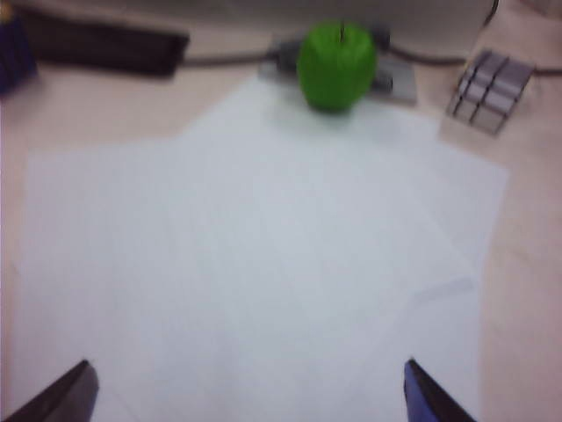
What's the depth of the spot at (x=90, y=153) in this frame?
Maybe 34.1 centimeters.
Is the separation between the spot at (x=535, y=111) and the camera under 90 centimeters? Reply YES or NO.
YES
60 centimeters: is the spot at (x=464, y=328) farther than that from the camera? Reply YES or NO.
NO
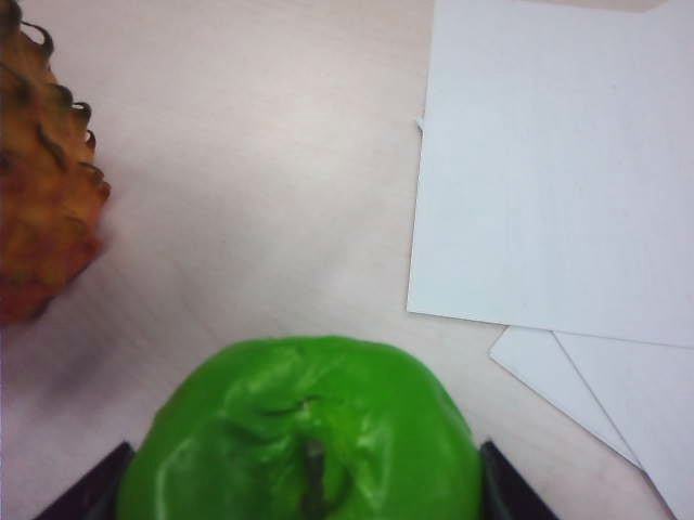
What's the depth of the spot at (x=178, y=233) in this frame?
Maybe 19.8 centimeters.
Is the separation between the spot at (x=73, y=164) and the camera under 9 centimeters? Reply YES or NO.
NO
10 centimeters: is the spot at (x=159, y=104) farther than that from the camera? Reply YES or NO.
YES
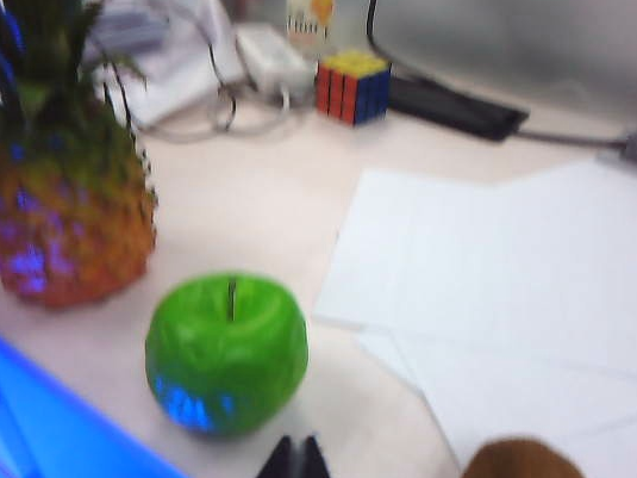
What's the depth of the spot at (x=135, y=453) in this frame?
Maybe 28.1 centimeters.
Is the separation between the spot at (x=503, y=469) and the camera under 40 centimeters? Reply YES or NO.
YES
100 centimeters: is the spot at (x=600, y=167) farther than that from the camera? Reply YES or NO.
NO
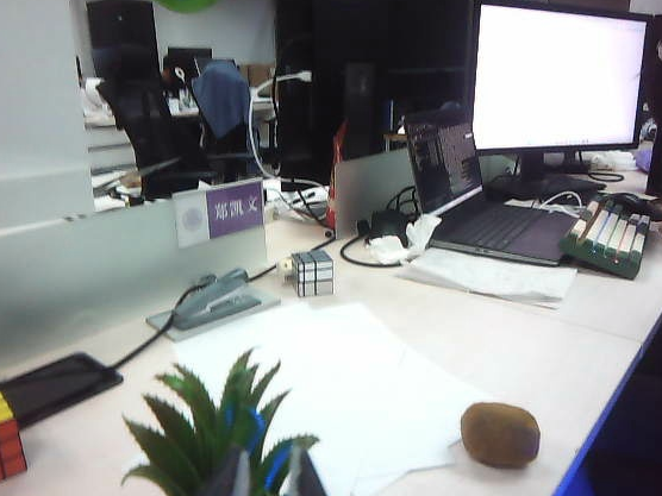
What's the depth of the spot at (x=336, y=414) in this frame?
Maybe 57.3 centimeters.
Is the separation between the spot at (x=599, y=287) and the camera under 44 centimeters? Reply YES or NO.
NO
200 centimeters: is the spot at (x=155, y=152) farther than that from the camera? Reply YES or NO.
YES
